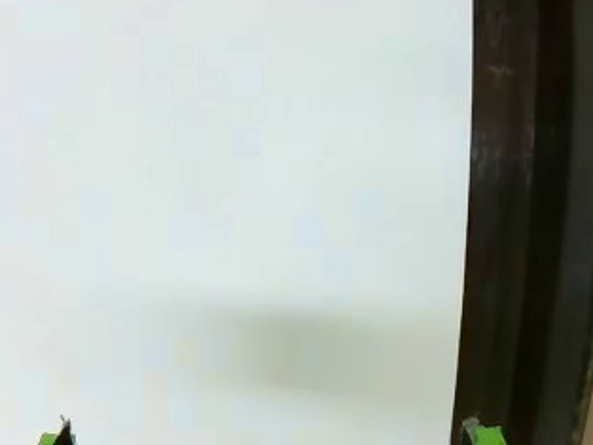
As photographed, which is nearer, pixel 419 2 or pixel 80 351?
pixel 419 2

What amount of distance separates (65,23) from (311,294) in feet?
0.410

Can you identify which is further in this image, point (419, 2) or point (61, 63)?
point (61, 63)

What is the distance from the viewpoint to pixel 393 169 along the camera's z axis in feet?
0.621

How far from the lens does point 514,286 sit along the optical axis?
0.183 meters

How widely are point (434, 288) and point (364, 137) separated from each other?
0.047 m

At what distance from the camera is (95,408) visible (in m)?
0.256

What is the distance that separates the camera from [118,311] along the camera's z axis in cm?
24.0

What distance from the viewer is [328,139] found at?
0.196 metres

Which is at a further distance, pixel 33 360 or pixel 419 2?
pixel 33 360

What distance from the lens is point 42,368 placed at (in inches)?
10.36

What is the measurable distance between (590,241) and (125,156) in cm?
14.8

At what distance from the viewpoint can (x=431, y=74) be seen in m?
0.181

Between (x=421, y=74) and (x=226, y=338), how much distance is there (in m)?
0.105

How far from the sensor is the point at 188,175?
0.217 m

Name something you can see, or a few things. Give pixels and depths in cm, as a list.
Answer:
- sheet [188, 182]: 21.8 cm

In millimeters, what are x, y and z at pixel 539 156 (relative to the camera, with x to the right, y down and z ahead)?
(64, -17, 174)

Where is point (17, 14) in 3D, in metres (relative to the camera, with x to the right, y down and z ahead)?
(-0.101, -0.077, 0.232)
